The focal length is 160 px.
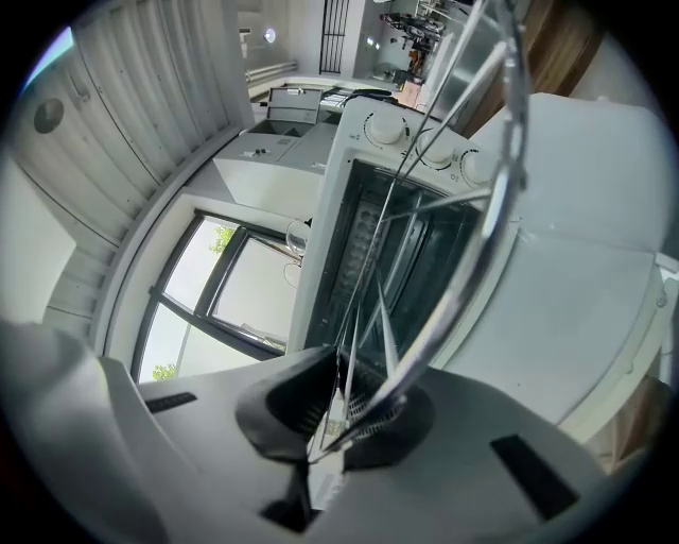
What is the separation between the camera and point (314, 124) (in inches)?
34.85

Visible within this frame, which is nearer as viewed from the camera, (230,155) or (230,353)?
(230,155)

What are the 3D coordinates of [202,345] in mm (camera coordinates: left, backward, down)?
(1084, -969, 603)

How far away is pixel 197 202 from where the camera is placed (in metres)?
1.17

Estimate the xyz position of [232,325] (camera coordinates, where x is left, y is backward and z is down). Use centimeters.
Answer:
(88.1, -115.2, 46.4)

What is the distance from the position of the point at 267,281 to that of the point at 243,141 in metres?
1.09

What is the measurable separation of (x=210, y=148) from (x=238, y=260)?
1.40m

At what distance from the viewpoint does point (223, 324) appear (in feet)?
3.50

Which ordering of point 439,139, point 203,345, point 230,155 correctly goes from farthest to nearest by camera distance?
point 203,345 > point 230,155 > point 439,139

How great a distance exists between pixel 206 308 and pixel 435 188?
5.018 ft

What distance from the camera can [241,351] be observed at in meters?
0.94

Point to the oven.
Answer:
(398, 230)

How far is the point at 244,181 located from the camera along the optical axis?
823mm

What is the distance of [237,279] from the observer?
125.1 cm

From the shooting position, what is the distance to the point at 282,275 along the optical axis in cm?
143.1

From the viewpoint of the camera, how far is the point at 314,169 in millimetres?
683

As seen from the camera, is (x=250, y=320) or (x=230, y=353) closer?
(x=230, y=353)

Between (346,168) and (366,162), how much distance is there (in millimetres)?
27
